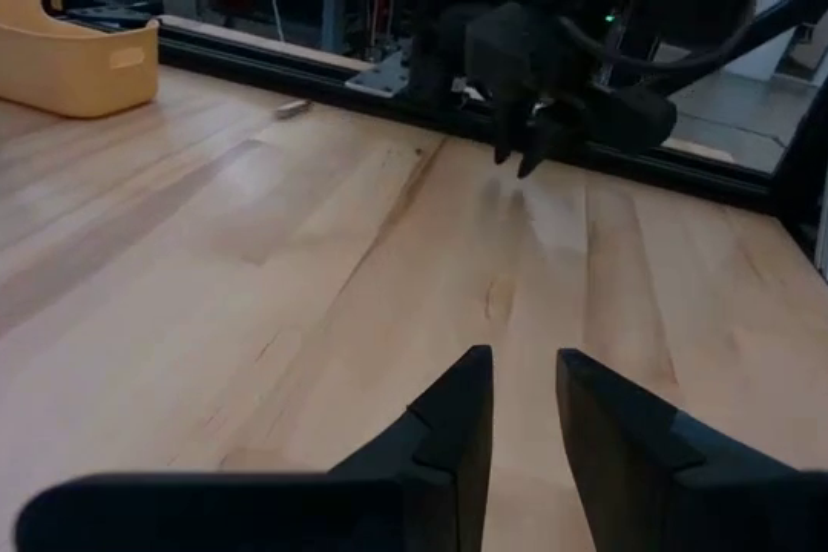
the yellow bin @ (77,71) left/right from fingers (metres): 0.294 left
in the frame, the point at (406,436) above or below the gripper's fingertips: below
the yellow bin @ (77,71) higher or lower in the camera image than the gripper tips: higher
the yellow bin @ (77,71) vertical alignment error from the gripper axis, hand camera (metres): 0.077 up
